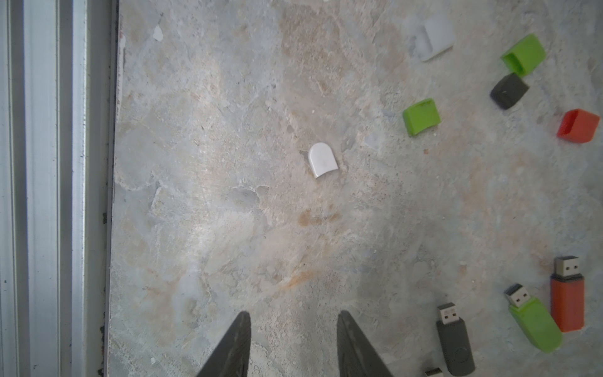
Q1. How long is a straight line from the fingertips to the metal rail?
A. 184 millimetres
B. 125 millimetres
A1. A

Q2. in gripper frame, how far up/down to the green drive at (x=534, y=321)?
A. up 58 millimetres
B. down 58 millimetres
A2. B

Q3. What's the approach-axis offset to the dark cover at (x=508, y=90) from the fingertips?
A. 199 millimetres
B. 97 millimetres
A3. B

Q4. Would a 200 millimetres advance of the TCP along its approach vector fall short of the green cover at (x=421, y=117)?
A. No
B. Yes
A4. A

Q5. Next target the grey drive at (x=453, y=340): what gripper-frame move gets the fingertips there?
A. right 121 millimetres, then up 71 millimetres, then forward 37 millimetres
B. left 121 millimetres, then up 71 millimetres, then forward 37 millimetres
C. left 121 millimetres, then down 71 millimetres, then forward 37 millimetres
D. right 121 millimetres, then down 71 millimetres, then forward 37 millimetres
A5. D

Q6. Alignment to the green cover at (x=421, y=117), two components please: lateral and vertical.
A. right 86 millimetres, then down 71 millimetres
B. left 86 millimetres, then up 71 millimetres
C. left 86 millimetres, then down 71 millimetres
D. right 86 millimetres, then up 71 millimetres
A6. D

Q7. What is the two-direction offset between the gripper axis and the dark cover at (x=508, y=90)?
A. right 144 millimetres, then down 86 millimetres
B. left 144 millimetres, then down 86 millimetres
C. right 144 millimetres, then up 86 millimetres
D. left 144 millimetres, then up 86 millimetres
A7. C

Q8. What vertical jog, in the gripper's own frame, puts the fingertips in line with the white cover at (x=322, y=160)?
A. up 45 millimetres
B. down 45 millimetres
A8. A

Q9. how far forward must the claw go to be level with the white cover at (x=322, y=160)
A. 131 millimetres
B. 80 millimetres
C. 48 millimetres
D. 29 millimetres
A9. B

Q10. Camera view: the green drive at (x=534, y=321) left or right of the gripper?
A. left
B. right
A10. B

